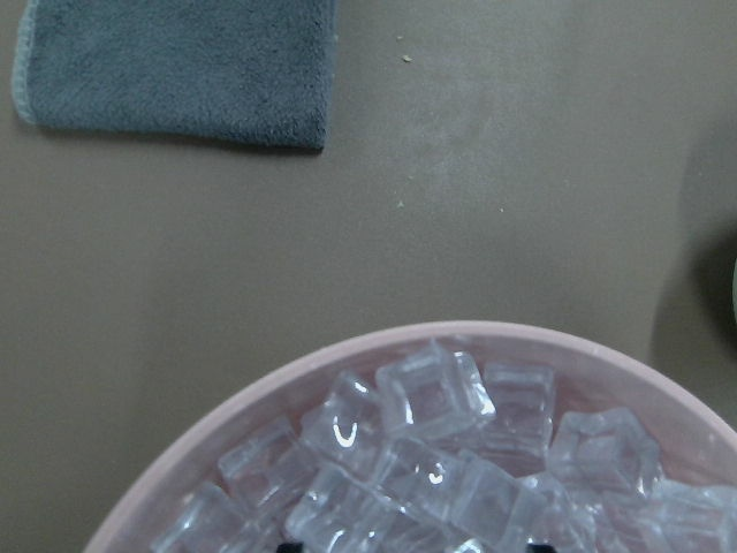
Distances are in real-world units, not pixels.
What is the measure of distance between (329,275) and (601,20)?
0.184m

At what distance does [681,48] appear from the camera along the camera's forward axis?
0.869ft

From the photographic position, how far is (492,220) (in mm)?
239

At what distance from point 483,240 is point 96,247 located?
0.162 m

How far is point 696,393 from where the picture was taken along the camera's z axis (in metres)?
0.243

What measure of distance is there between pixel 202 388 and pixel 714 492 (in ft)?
0.604

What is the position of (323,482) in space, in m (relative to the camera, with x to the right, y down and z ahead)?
(-0.015, 0.065, 0.166)

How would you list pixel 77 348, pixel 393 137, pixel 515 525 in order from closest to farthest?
pixel 515 525 → pixel 77 348 → pixel 393 137

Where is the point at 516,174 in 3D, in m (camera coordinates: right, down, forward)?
(0.067, -0.046, 0.244)

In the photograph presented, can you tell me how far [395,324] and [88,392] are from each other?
125 millimetres

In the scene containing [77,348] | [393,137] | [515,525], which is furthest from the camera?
[393,137]

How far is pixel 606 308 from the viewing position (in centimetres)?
24.2

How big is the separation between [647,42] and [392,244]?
6.56 inches

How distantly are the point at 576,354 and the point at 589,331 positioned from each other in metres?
0.054

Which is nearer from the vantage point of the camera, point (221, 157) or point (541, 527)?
point (541, 527)

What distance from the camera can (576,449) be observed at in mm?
175

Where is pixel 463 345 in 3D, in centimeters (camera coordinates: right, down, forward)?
(3.2, 2.4, 18.3)

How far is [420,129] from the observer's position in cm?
24.0

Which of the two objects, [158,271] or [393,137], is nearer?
[158,271]

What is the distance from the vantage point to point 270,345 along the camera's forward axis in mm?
219

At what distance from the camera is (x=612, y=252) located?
24.5 cm

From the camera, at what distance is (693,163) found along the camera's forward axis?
25.7 cm

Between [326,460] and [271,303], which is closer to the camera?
[326,460]
